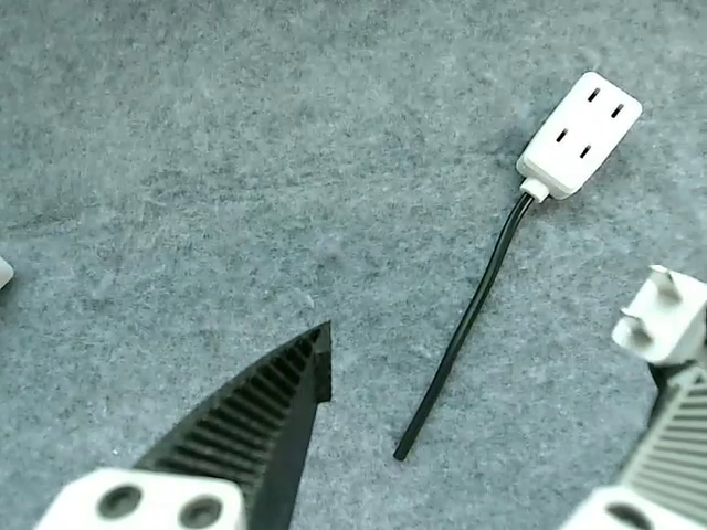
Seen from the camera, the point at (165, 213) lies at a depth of 23.8 cm.
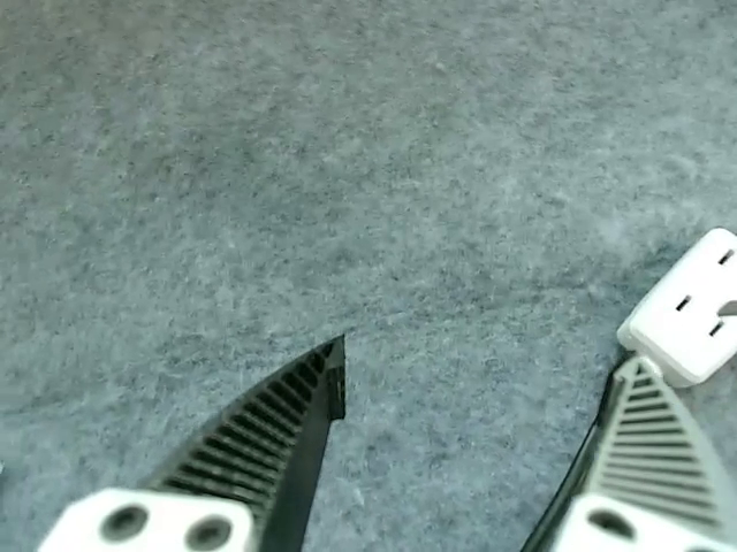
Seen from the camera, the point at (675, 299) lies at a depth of 17.0 cm.
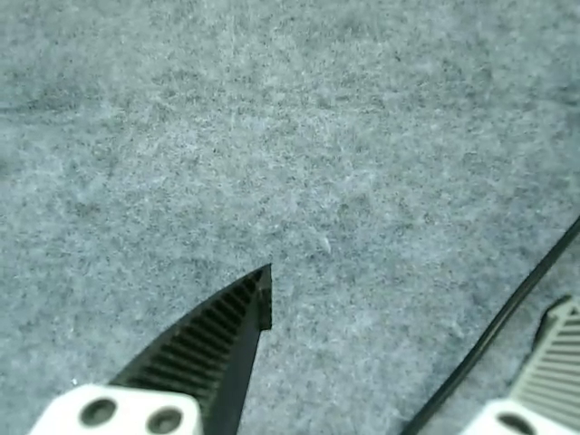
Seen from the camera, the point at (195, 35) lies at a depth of 17.4 cm.
